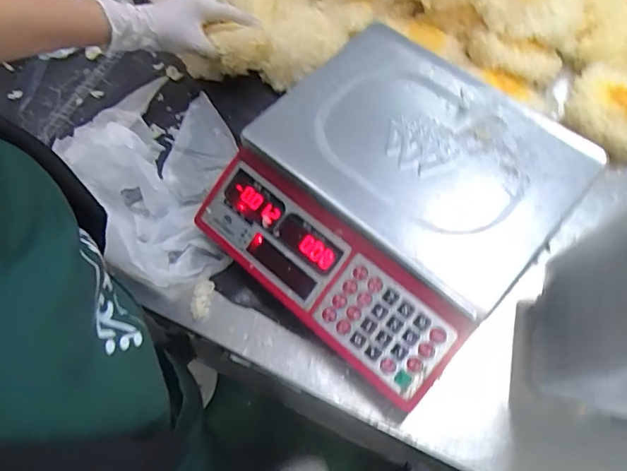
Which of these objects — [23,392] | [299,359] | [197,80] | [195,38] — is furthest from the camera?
[197,80]

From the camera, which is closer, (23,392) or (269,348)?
(23,392)

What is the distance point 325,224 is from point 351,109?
12.3 centimetres

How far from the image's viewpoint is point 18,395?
246 millimetres

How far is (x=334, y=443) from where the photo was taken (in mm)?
1143

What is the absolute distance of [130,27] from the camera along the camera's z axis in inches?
21.57

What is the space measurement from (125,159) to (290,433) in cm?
83.7

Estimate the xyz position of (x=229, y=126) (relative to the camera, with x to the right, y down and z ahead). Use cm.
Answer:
(-11.0, -14.3, 64.9)

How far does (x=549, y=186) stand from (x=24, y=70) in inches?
28.00

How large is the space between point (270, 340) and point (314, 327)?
5.9cm

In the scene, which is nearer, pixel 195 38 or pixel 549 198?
pixel 549 198

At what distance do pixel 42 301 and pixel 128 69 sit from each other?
53.5 centimetres

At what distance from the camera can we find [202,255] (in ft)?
1.833

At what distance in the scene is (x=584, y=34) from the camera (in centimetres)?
64.8

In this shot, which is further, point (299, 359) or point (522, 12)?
point (522, 12)

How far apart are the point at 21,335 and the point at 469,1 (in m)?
0.608

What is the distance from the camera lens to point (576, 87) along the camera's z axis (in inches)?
23.72

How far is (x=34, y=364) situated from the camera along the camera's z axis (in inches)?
10.33

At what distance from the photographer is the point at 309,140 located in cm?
50.1

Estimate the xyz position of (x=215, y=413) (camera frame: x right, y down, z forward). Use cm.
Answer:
(-23.6, 43.0, 121.3)

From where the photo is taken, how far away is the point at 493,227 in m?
0.441

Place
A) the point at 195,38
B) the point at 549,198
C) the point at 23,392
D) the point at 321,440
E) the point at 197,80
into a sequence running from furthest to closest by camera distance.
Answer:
the point at 321,440, the point at 197,80, the point at 195,38, the point at 549,198, the point at 23,392

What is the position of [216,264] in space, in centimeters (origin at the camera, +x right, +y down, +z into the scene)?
(-10.8, 3.2, 55.6)
